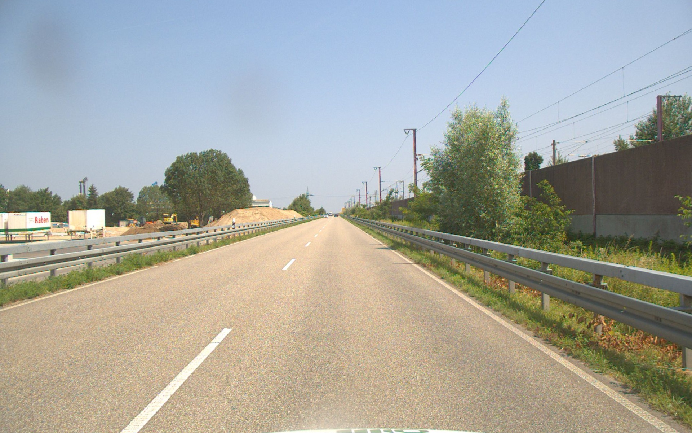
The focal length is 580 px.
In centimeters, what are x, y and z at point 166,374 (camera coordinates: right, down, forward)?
(-175, 145, 550)

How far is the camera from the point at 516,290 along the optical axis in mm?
11698

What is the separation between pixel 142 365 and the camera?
5827mm

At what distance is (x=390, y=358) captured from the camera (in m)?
6.23

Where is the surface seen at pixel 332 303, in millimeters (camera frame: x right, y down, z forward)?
(-320, 1475, 9977)

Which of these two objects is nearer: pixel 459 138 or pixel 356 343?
pixel 356 343

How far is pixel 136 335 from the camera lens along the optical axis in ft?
23.6

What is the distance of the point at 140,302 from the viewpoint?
32.6ft

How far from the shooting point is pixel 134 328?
304 inches

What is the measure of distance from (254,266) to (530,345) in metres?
10.9

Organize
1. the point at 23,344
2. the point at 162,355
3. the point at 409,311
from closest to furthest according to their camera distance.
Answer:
1. the point at 162,355
2. the point at 23,344
3. the point at 409,311

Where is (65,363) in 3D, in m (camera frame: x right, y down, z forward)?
(-2.87, 1.44, 5.85)

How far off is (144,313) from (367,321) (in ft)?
11.4

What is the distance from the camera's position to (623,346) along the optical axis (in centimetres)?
689

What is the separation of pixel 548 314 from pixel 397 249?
613 inches

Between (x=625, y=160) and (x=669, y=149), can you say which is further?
(x=625, y=160)

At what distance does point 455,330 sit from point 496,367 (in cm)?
177

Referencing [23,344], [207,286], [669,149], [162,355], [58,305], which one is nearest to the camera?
[162,355]

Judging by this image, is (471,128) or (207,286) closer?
(207,286)

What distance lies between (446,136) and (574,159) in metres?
5.58

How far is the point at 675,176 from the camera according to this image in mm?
17756

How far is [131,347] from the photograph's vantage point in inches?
261

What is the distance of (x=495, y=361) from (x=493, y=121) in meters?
18.1
